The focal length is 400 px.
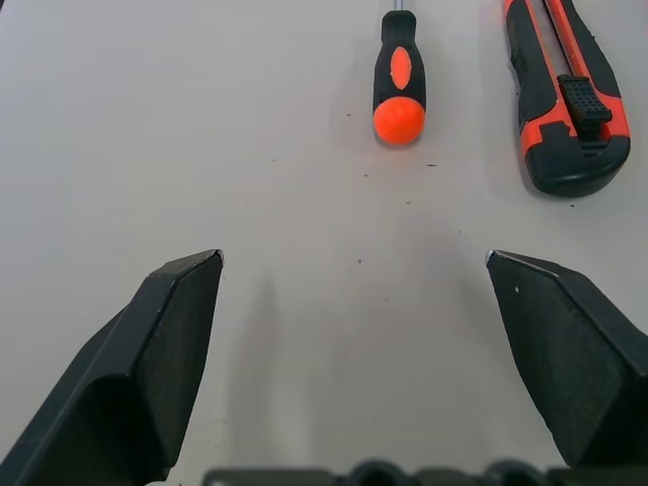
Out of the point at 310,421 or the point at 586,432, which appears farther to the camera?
the point at 310,421

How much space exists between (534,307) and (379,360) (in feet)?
0.205

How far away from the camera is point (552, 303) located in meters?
0.074

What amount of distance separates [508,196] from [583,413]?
0.345ft

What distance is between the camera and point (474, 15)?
0.207 metres

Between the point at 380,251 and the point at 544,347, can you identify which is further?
the point at 380,251

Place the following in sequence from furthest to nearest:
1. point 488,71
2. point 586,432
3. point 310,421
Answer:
point 488,71 > point 310,421 > point 586,432

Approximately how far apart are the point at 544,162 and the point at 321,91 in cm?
10.7

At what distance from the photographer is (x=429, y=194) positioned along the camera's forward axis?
160 mm

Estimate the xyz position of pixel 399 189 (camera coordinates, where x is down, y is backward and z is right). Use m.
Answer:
(-0.022, -0.163, 0.031)

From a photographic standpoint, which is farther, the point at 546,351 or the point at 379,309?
the point at 379,309

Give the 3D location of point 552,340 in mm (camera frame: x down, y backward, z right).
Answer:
(18, -74, 43)

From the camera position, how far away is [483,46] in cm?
19.6

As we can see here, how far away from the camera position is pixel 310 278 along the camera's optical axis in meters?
0.150

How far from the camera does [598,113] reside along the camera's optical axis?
0.491 feet

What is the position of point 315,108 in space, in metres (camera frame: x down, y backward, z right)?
(-0.065, -0.192, -0.004)

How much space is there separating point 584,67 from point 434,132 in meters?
0.066

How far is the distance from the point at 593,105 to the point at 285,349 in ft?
0.490

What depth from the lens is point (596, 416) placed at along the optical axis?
6.3 cm

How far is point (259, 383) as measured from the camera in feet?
0.442

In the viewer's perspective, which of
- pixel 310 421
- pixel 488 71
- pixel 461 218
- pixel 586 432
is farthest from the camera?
pixel 488 71

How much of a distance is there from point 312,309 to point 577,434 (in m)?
0.091

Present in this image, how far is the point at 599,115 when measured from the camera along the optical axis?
0.149 metres
